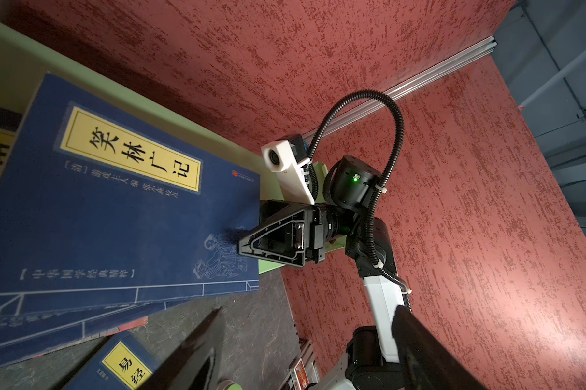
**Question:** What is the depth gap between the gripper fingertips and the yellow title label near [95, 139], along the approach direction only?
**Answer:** 3.5 inches

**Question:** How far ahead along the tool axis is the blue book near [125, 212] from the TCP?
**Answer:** 2.8 inches

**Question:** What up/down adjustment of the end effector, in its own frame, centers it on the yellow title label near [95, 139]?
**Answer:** 2.0 inches up

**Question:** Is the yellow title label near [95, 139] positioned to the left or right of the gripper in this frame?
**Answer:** left

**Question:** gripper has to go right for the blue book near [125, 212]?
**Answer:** no

